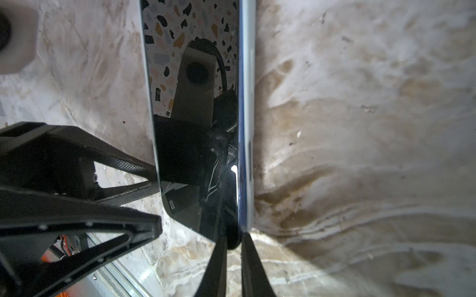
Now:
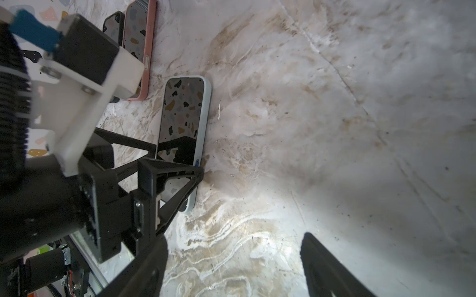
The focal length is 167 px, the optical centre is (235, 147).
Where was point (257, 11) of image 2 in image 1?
out of view
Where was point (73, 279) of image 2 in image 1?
[70, 244]
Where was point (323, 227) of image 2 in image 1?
out of view
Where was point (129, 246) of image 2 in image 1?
moved
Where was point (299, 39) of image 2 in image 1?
out of view
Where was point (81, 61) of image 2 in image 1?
moved
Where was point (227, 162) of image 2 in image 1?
[356, 75]
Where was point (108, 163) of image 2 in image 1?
moved
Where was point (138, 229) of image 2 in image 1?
moved
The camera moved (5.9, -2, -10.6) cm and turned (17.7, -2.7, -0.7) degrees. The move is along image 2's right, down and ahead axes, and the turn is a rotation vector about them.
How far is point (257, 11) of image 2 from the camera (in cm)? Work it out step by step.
In image 1: out of view, so can't triangulate
Depth by eye ≈ 16.4 cm
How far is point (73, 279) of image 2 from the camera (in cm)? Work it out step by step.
In image 1: (70, 244)
Lens distortion: small, but non-square pixels can throw off triangulation
Depth by eye ≈ 35.7 cm
